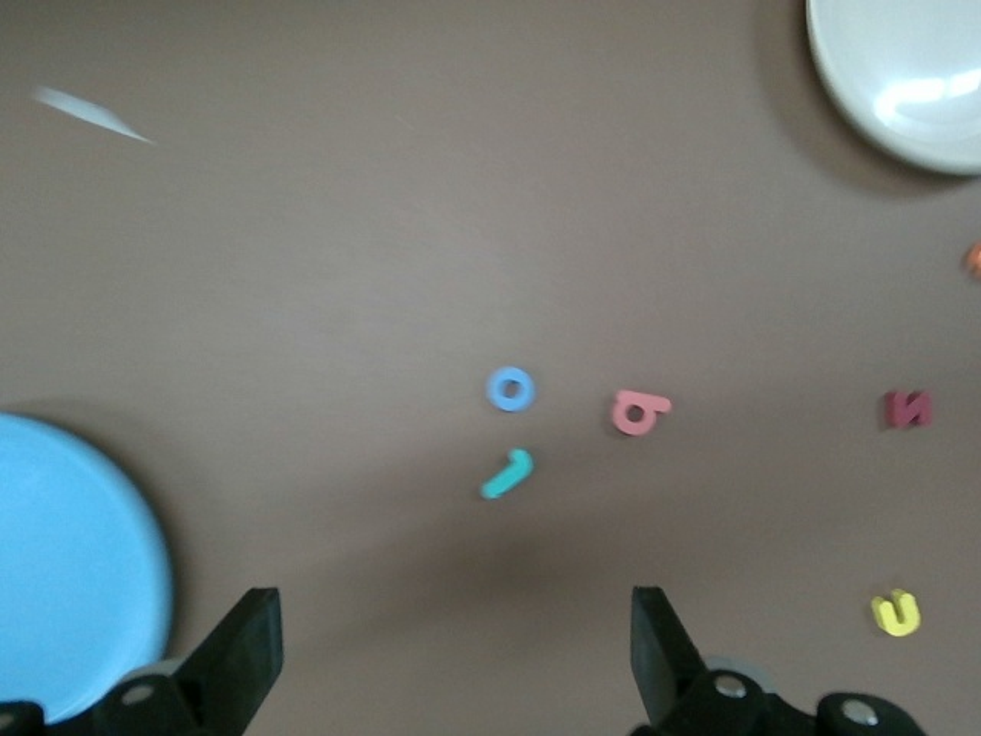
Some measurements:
Tell me the along-axis distance from the gripper's tips to the blue plate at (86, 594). I need it in inches. -> 5.8
What's the horizontal offset of the blue plate from the tool tip in this view? I need it in inches. Use signs: + is left. -> +8.3
